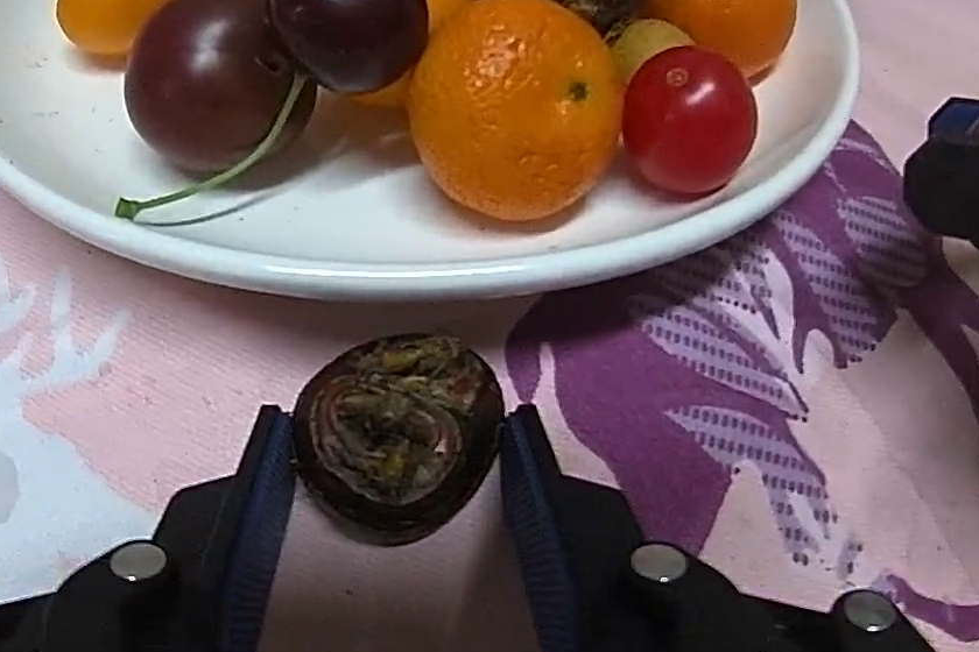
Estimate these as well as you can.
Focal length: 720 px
The physical width of the dark brown chestnut near 395,430 comes out to 0.036 m.
The distance from the camera to the white plate near 344,219 is 0.151 m.
The red tomato near 687,125 sits 0.130 m from the camera.
